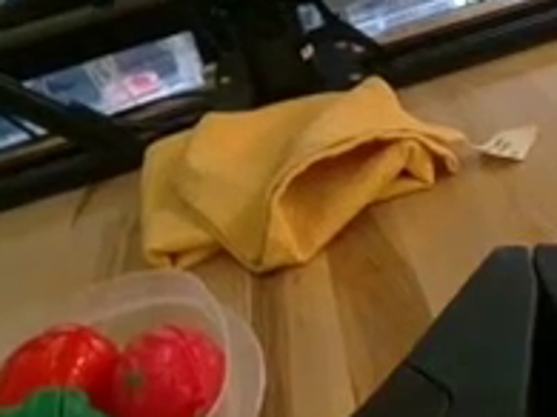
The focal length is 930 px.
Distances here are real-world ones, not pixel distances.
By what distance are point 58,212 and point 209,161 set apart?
16.1cm

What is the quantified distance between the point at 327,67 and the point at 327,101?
6.6cm

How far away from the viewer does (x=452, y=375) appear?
72 mm

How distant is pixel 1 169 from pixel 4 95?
3.03 inches

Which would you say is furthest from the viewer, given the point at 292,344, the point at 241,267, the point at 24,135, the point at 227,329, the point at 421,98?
the point at 24,135

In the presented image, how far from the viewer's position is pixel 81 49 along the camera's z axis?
1.12 metres

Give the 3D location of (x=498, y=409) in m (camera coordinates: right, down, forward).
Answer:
(0.016, 0.014, 0.066)

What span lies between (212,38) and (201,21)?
20mm

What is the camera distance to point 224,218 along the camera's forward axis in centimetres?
57.5

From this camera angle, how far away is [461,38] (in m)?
0.79

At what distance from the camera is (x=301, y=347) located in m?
0.46

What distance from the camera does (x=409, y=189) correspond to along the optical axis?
573 millimetres

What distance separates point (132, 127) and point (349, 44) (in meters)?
0.19

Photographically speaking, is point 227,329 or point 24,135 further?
point 24,135

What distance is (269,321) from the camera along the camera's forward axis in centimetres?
49.1

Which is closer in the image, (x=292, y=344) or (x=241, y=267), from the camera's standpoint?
(x=292, y=344)

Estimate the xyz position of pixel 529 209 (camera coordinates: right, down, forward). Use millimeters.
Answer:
(140, 1, 505)

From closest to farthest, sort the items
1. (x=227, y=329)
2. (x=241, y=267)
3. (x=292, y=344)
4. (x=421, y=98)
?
(x=227, y=329) < (x=292, y=344) < (x=241, y=267) < (x=421, y=98)

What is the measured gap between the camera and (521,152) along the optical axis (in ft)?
1.86

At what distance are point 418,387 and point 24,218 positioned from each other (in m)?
0.70

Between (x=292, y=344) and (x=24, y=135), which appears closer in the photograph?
(x=292, y=344)

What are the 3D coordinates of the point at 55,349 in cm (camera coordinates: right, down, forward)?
(-8.8, 5.7, 41.0)

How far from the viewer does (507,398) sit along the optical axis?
6.8 cm
